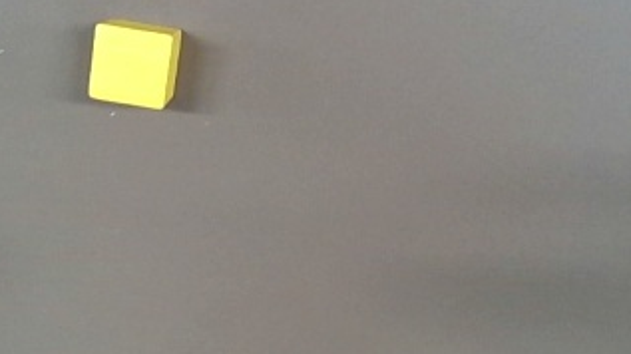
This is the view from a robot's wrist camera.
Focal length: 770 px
Input: Wider than 2.5 centimeters? I mean the block at (134, 64).
Output: yes
Input: What's the camera's distance to the block at (134, 64), in centimeters?
Output: 49.4 centimeters
